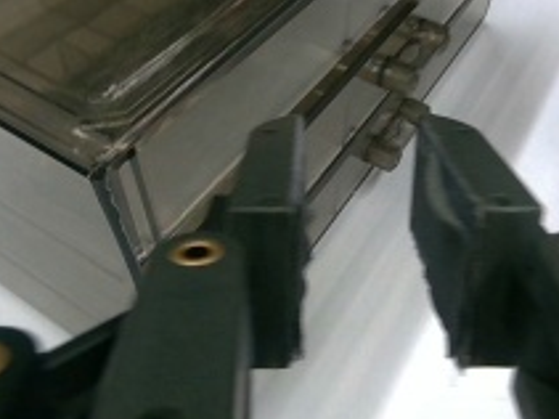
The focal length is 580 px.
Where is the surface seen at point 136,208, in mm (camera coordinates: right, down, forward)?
(-25, 0, 102)

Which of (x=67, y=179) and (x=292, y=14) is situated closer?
(x=67, y=179)

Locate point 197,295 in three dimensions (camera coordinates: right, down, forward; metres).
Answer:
(-0.010, 0.010, 0.069)

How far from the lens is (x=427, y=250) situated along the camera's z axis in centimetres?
9.7

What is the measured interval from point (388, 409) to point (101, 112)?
0.395ft

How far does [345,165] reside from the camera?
187mm

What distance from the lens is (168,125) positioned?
10.0 centimetres

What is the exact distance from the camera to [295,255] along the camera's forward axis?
0.266ft

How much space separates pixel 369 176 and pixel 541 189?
68 mm

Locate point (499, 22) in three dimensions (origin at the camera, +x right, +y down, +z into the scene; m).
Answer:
(0.113, -0.096, 0.284)

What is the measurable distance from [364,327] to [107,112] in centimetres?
11.8

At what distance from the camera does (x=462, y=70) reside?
10.27 inches

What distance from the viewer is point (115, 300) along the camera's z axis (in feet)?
0.38

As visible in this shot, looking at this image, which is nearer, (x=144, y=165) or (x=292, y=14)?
(x=144, y=165)

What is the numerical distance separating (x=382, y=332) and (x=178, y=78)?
0.376ft

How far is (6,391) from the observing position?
0.06m

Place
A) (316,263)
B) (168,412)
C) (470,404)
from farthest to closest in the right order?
1. (316,263)
2. (470,404)
3. (168,412)

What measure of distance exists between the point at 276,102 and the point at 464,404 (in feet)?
0.35

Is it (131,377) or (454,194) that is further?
(454,194)

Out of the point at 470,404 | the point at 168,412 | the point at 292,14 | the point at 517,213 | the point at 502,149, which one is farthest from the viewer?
the point at 502,149

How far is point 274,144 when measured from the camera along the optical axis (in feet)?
0.32

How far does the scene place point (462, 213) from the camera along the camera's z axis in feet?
0.27
